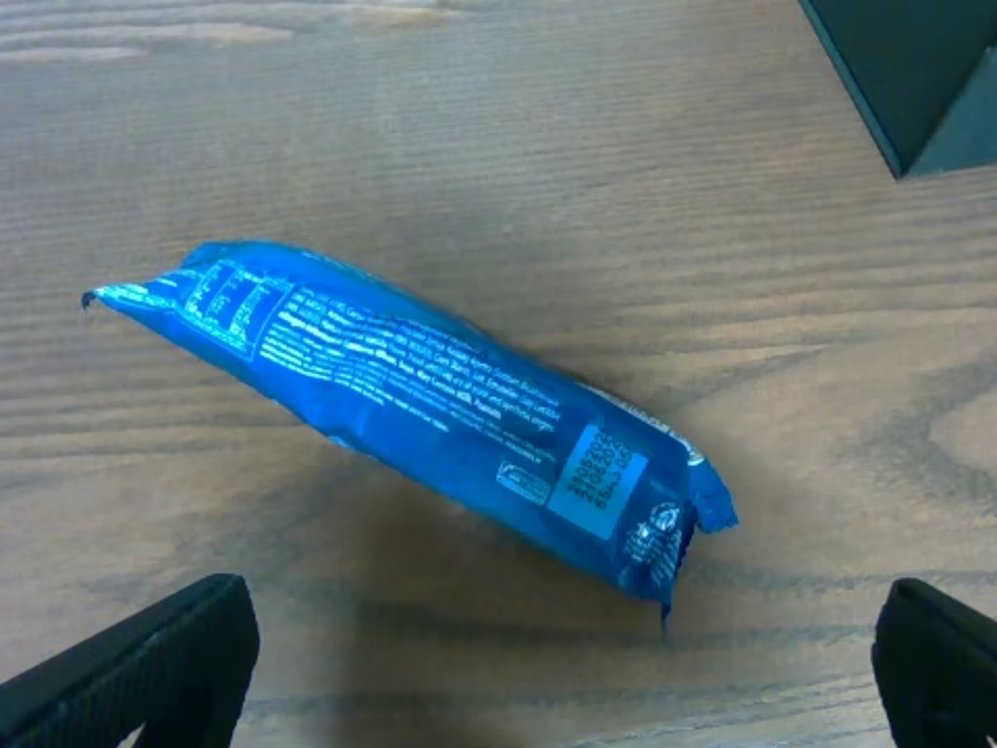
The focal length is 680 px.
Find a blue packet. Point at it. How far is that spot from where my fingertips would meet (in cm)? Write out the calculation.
Where the fingertips would meet: at (553, 615), depth: about 9.5 cm
Blue packet: at (385, 372), depth: about 17.6 cm
Forward = object depth - fingertip depth = 17.6 - 9.5 = 8.1 cm
Right of the fingertips: about -4.5 cm
Down from the fingertips: about -3.5 cm
Distance = sqrt(forward^2 + right^2 + down^2) = sqrt(8.1^2 + (-4.5)^2 + (-3.5)^2) = 9.9 cm
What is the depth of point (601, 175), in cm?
25.0
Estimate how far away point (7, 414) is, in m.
0.21
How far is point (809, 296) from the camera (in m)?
0.23
